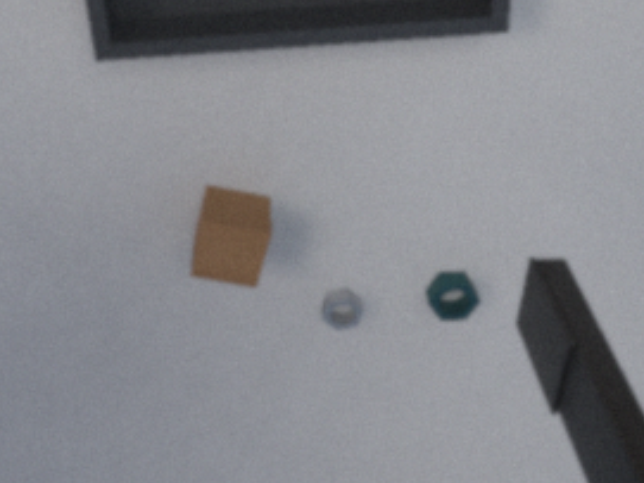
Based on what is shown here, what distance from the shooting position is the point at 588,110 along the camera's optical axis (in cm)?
37.5

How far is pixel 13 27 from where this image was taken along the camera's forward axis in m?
0.338

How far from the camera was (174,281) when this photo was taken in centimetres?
41.0

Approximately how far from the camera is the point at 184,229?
15.55 inches

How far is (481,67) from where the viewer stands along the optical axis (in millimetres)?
361

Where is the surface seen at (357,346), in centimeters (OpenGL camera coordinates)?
(1.5, -4.7, -43.8)

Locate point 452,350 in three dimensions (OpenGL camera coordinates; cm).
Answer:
(5.8, -4.9, -44.2)

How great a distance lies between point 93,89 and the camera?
1.165 ft

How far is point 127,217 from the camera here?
0.390m

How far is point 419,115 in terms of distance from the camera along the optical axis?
371 millimetres

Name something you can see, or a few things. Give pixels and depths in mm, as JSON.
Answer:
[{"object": "cube", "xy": [231, 236], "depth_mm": 366}, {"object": "nut", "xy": [341, 317], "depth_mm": 423}]
